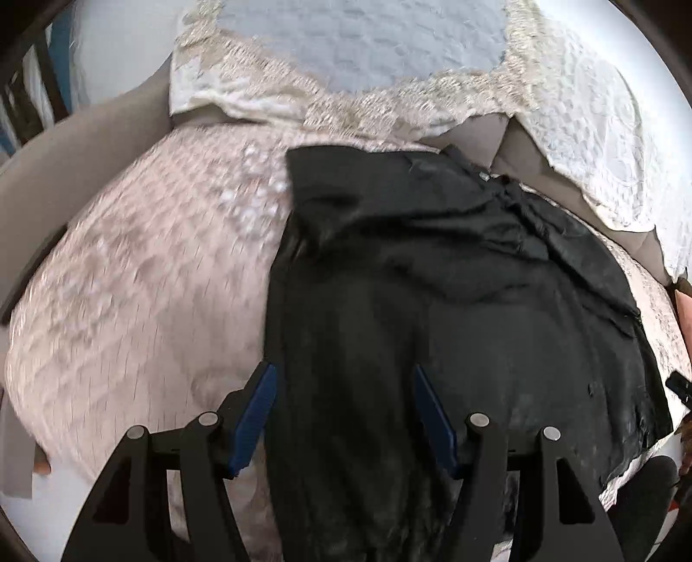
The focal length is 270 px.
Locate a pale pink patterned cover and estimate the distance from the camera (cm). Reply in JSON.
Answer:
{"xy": [151, 281], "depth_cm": 16.9}

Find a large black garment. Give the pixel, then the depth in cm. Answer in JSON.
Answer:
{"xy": [454, 281], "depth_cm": 21.0}

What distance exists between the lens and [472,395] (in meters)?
0.137

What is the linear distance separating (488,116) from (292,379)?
1.842 feet

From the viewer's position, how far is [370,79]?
0.338 m

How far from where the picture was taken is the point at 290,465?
11.1cm

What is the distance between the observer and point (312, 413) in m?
0.128

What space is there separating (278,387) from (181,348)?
0.071 metres

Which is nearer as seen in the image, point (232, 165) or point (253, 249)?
point (253, 249)

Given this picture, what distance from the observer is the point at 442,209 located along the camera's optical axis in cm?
23.6

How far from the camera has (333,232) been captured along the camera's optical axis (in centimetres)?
18.6

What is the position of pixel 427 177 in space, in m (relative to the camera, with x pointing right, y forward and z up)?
(0.114, 0.316, 0.159)

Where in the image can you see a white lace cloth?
(346, 56)

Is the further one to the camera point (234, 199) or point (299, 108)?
point (299, 108)

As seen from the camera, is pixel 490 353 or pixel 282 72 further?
pixel 282 72

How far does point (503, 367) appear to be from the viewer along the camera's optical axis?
0.153 meters

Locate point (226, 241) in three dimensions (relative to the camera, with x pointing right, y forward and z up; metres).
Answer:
(-0.097, 0.206, 0.046)

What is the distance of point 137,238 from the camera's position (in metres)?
0.191

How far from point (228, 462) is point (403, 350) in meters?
0.113

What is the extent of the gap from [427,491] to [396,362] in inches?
3.01
